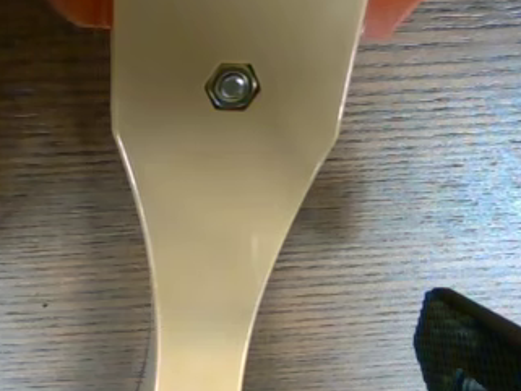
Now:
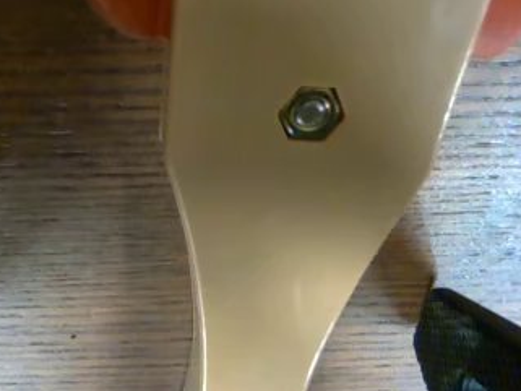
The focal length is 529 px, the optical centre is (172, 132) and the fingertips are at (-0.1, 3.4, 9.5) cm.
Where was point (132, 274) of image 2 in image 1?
[95, 244]
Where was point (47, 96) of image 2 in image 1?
[15, 83]
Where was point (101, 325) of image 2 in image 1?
[70, 293]
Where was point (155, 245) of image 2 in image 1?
[114, 216]
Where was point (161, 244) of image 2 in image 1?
[120, 215]
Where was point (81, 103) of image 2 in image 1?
[45, 88]
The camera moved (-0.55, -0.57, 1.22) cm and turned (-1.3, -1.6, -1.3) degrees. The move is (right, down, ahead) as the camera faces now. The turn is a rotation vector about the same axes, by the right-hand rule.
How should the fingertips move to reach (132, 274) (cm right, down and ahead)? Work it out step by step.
In image 1: (95, 244)
Lens distortion: small
Without the rotation = (95, 244) rotated by (1.3, 1.6, 1.3) degrees = (108, 230)
Shift in y = 230 − 274 = -44 px
Pixels from centre = 230 − 132 = 98 px
Depth = (focal length × move down − pixels from centre × move ahead) / shift = (529 × (-0.57) − 98 × 1.22) / (-44) = (-301.53 − 119.56) / (-44) = -421.09 / (-44) = 9.6 cm
Right of the camera = (x − centre x) × depth / focal length = (132 − 172) × 9.6 / 529 = -0.7 cm
Down from the camera = (y − centre y) × depth / focal length = (274 − 132) × 9.6 / 529 = 2.6 cm
From the fingertips = (right, down, depth) − fingertips = (-0.7, 2.6, 9.6) − (-0.1, 3.4, 9.5) = (-0.6, -0.8, 0.1) cm
Between the fingers? yes
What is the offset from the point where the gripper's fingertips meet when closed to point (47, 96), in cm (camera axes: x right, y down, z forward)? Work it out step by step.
In image 1: (15, 83)
Lens distortion: small
Without the rotation = (15, 83) rotated by (1.3, 1.6, 1.3) degrees = (32, 68)
Shift in y = 68 − 96 = -28 px
Pixels from centre = 68 − 132 = -64 px
Depth = (focal length × move down − pixels from centre × move ahead) / shift = (529 × (-0.57) − (-64) × 1.22) / (-28) = (-301.53 − (-78.08)) / (-28) = -223.45 / (-28) = 8.0 cm
Right of the camera = (x − centre x) × depth / focal length = (47 − 172) × 8.0 / 529 = -1.9 cm
Down from the camera = (y − centre y) × depth / focal length = (96 − 132) × 8.0 / 529 = -0.5 cm
From the fingertips = (right, down, depth) − fingertips = (-1.9, -0.5, 8.0) − (-0.1, 3.4, 9.5) = (-1.8, -3.9, -1.5) cm
Between the fingers? no
